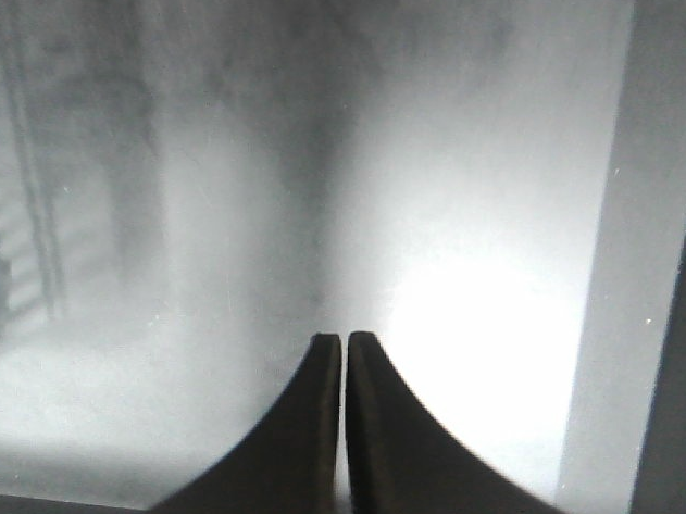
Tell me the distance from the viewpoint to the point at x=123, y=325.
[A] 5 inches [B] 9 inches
B

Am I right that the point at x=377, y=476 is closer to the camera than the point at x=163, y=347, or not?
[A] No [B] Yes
B

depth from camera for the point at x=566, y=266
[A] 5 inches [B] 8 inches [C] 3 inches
B

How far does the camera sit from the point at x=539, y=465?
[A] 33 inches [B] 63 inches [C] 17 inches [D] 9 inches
D

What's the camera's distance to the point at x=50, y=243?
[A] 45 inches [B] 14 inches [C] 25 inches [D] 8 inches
D

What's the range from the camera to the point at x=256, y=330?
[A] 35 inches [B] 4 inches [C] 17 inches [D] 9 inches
D

